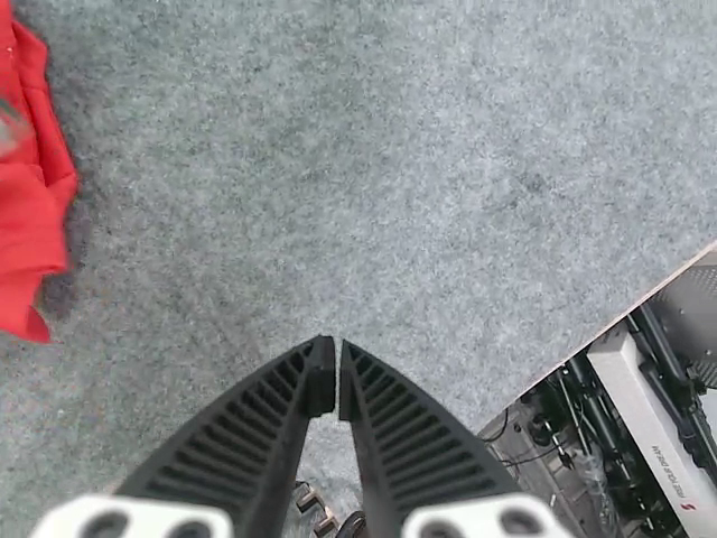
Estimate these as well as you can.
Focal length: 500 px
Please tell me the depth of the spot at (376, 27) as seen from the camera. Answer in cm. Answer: That's 27.7 centimeters.
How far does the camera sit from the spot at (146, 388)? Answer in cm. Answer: Depth: 24.4 centimeters.
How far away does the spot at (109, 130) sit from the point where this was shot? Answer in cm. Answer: Roughly 24.2 centimeters.
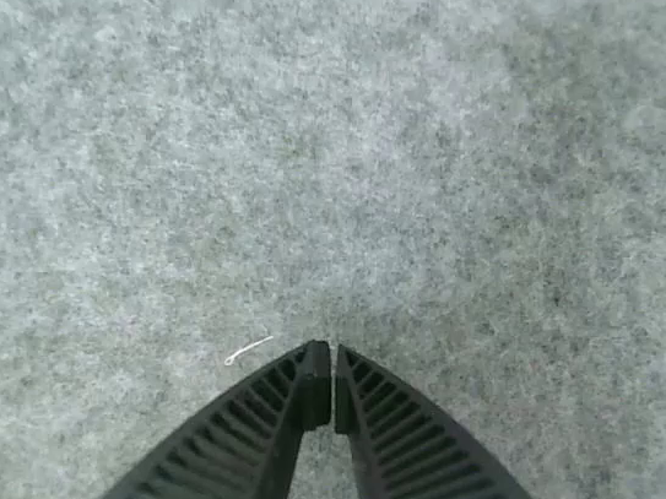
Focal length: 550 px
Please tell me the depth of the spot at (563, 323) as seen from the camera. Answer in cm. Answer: That's 13.6 centimeters.
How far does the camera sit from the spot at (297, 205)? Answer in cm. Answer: Depth: 13.9 centimeters.
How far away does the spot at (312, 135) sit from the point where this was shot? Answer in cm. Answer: Roughly 14.1 centimeters.
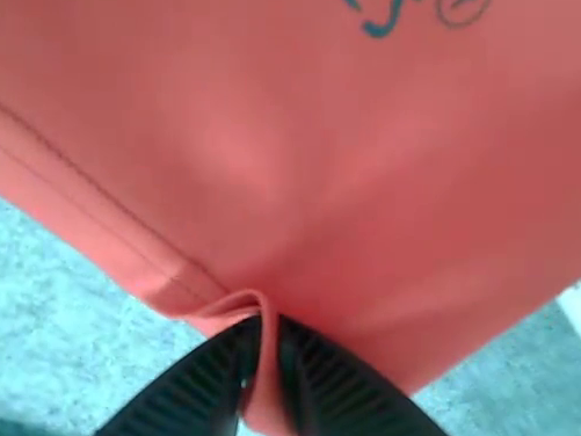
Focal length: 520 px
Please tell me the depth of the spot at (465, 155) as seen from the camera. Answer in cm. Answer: That's 12.2 centimeters.
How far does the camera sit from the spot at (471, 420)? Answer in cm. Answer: Depth: 18.9 centimeters.
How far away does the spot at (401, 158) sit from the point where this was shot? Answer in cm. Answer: Roughly 12.1 centimeters.
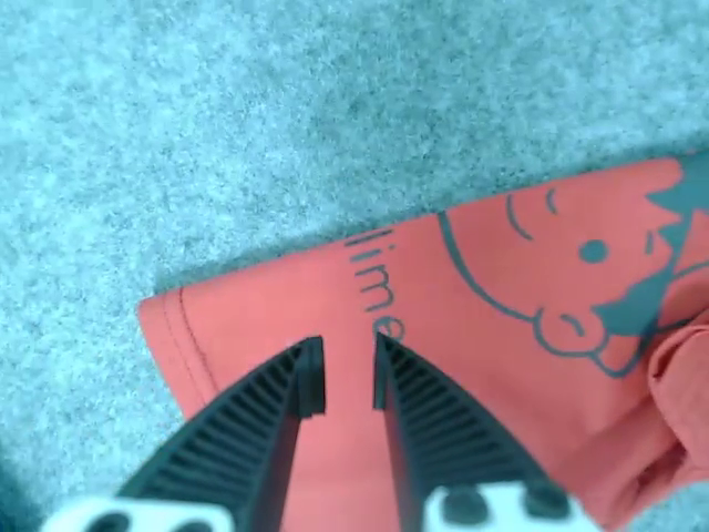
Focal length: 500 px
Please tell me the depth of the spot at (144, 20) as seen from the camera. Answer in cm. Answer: That's 17.5 centimeters.
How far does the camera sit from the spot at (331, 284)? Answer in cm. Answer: Depth: 19.0 centimeters.
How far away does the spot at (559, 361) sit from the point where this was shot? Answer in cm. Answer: Roughly 19.7 centimeters.
